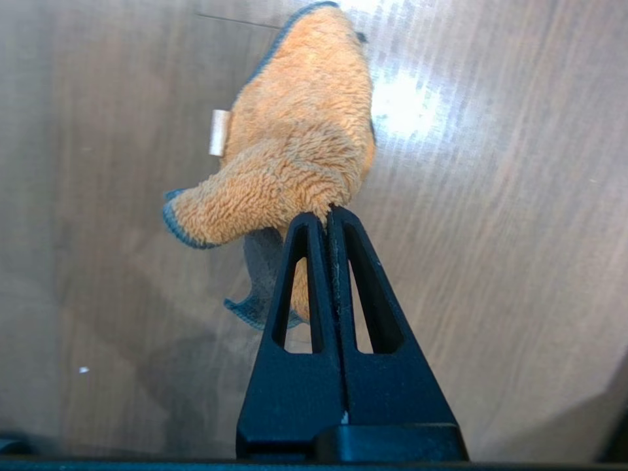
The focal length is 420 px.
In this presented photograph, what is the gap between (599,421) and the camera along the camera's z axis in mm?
490

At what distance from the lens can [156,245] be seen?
41.1 cm

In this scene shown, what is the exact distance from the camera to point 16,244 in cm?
40.6

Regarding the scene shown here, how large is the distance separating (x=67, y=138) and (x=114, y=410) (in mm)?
316

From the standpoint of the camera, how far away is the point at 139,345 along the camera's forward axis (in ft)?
1.471

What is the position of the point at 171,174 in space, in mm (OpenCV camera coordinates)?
(-137, -58, 388)

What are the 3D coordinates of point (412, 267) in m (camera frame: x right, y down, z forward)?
(0.096, 0.032, 0.427)

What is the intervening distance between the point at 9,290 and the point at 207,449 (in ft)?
0.950

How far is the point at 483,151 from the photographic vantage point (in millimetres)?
393

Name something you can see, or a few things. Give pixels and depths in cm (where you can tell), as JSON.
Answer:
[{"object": "cloth", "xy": [295, 144]}, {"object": "floor", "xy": [524, 229], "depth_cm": 41.9}, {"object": "small white tag", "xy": [220, 133]}]

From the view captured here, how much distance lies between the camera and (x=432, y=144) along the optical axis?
0.389 meters

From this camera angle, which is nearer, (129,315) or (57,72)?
(57,72)

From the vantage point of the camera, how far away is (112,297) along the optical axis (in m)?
0.428

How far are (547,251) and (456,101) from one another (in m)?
0.178

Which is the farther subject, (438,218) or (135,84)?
(438,218)

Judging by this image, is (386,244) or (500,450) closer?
(386,244)

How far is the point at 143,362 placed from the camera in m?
0.455

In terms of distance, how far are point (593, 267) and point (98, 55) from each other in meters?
0.515
